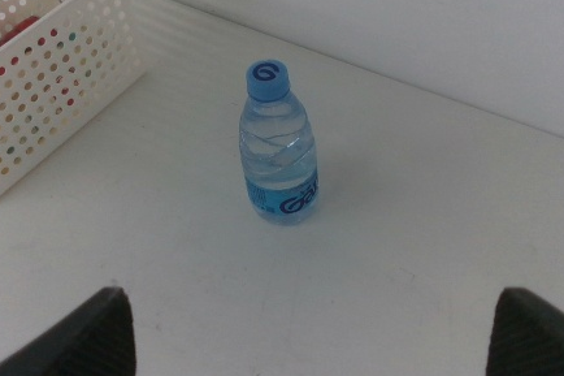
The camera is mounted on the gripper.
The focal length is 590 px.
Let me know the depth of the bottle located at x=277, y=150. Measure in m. about 0.468 meters
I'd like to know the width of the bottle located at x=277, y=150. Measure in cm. about 6.1 centimeters
